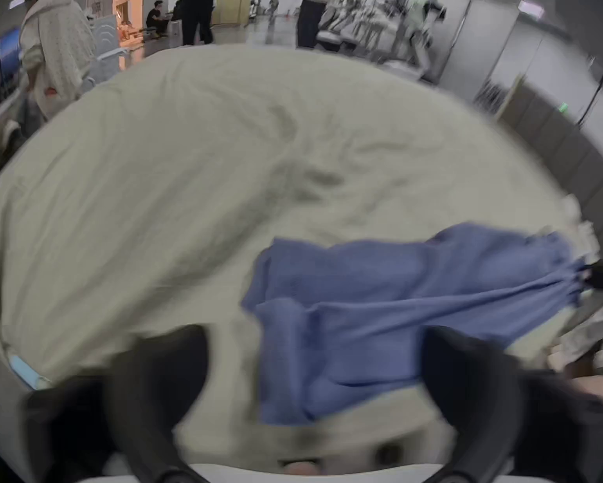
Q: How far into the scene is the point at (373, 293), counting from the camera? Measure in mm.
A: 158 mm
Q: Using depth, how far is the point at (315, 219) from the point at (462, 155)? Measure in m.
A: 0.384 m
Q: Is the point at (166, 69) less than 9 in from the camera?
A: no
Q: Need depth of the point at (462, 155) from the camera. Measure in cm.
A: 35.2 cm
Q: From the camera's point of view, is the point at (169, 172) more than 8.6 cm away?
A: yes
